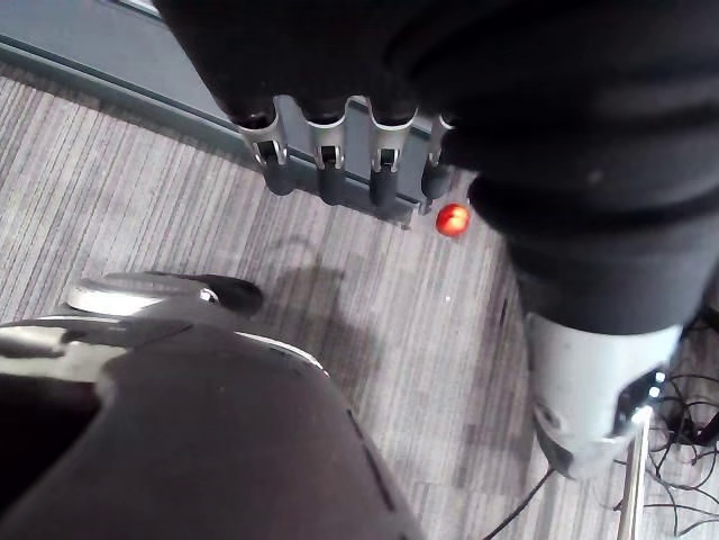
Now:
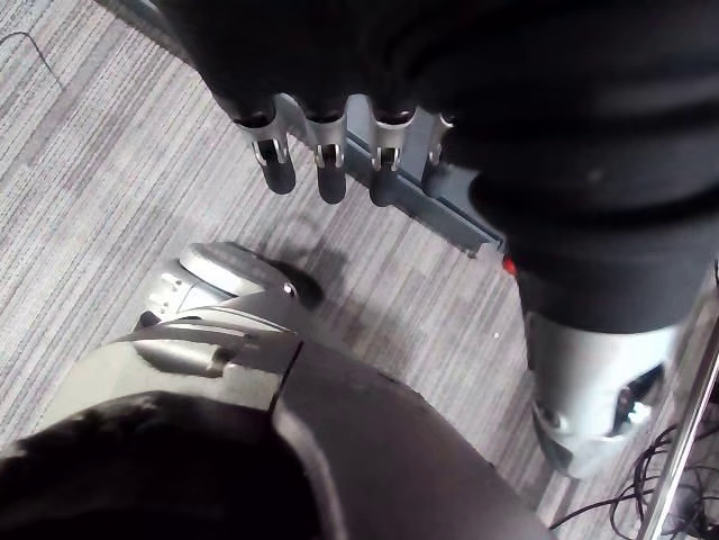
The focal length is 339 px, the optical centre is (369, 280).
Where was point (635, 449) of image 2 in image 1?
hidden
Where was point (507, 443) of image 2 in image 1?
[484, 401]
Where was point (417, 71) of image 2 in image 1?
on the gripper
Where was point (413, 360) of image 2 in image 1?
[372, 343]
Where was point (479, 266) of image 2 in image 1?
[414, 235]
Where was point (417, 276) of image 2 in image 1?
[355, 259]
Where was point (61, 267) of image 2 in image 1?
out of view
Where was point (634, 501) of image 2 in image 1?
hidden
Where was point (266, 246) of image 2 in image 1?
[189, 265]
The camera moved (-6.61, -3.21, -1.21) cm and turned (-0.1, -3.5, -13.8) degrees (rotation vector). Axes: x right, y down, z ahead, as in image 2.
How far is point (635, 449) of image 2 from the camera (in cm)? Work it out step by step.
In image 1: hidden, so can't triangulate
Estimated depth ~ 75.4 cm
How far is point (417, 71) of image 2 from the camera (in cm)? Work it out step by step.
In image 1: it moves with the camera, so can't triangulate
Estimated depth ~ 6.4 cm
